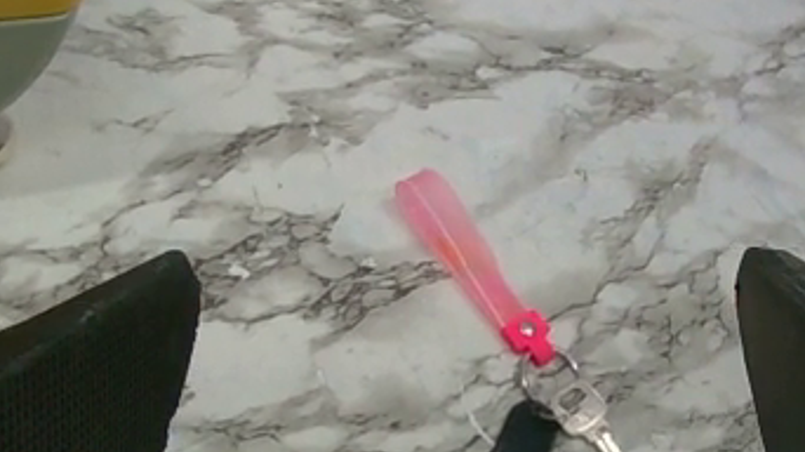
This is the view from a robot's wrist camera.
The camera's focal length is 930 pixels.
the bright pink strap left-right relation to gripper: left
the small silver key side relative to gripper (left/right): right
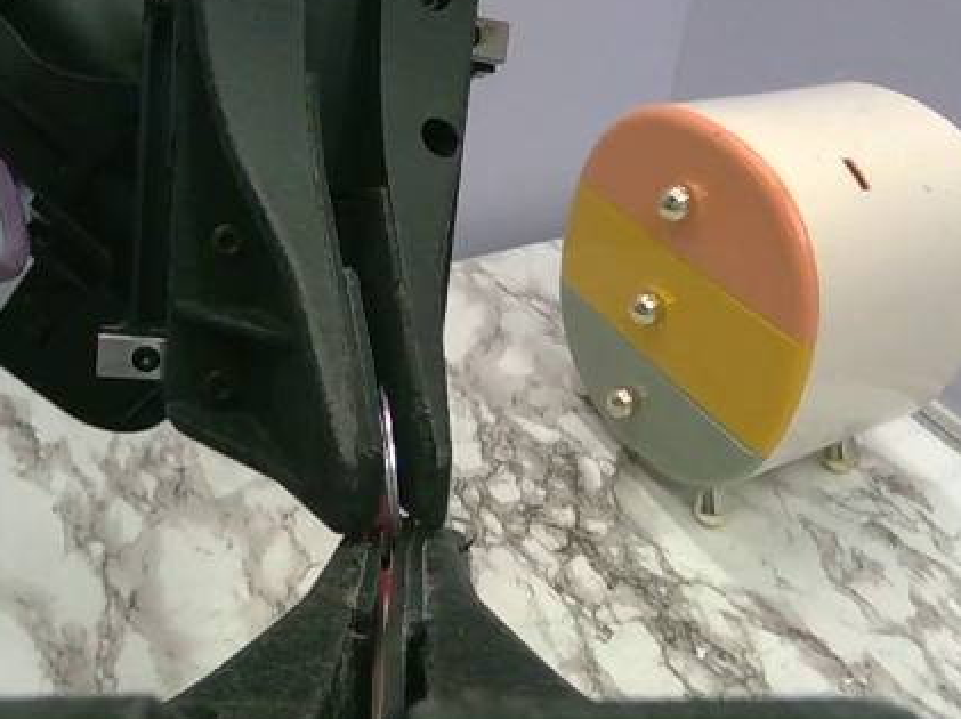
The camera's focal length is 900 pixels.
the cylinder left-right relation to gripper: right
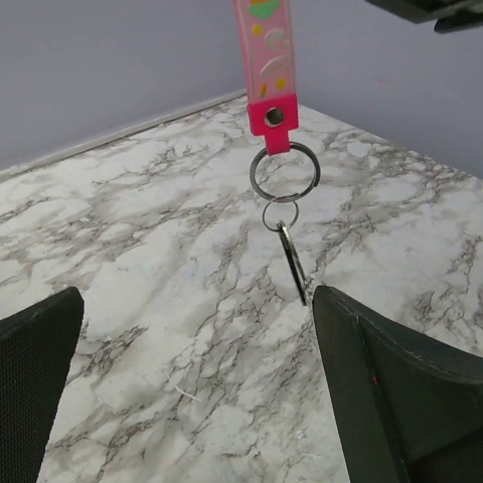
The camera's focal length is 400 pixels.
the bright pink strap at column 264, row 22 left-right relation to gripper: right
